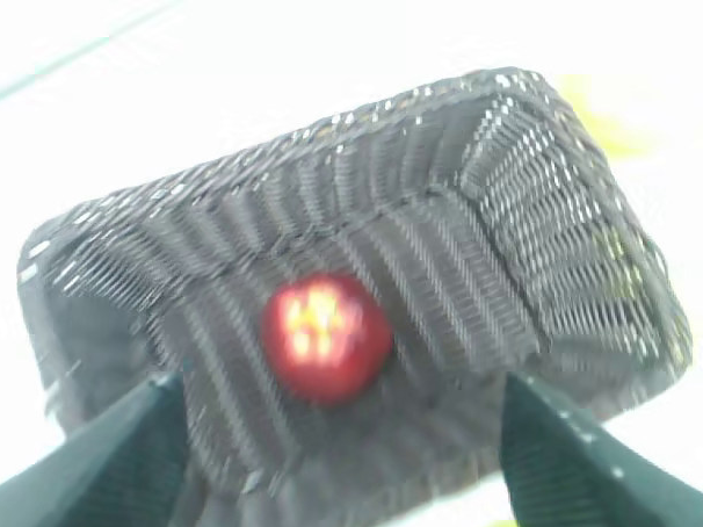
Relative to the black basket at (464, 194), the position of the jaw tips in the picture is lower.
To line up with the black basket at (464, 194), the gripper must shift right.
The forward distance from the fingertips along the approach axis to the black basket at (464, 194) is 0.234 m.
